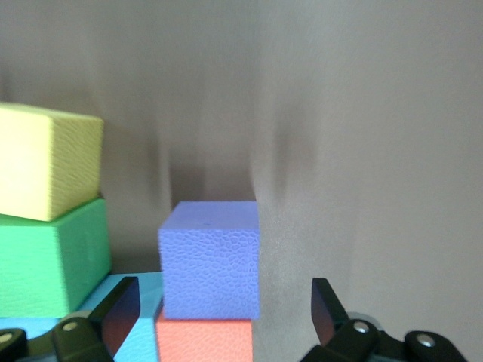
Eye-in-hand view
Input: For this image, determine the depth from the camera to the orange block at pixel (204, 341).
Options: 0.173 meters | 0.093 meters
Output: 0.173 meters
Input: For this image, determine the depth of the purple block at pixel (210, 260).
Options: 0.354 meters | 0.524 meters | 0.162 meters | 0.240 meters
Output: 0.162 meters
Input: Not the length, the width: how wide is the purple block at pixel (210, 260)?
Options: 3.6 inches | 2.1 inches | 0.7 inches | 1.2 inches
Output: 2.1 inches
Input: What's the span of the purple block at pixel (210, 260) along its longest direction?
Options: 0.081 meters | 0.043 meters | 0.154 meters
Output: 0.081 meters
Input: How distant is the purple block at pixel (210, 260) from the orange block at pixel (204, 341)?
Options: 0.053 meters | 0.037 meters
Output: 0.053 meters
